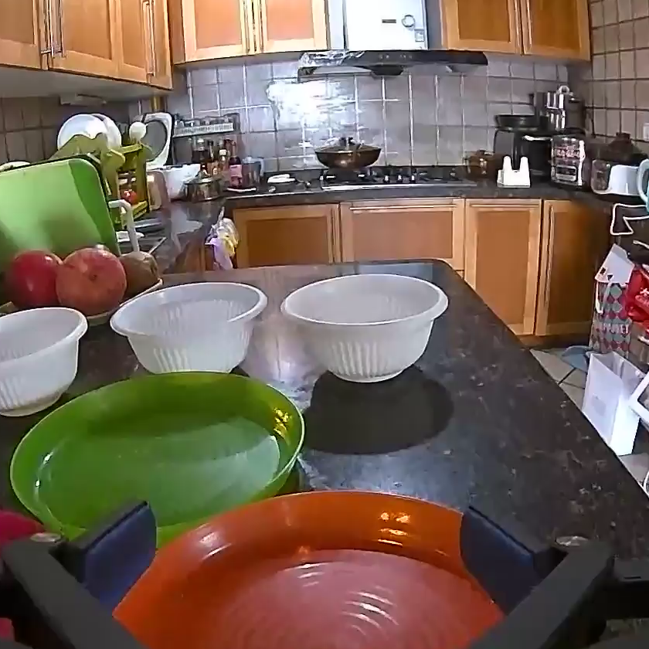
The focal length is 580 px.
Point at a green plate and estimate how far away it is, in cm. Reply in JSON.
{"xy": [196, 446], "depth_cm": 35.9}
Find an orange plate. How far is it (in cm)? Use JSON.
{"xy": [329, 578], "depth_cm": 24.6}
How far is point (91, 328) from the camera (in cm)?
58.8
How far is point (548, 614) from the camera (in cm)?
6.6
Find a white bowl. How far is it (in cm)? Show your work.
Position in the image: (364, 327)
Endpoints: (299, 327), (431, 327)
Size in pixels = 431 − 299 = 132 px
True size ≈ 9.3 cm
Depth = focal length × true size / size in pixels = 580 × 9.3 / 132 = 40.9 cm
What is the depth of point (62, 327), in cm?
45.2
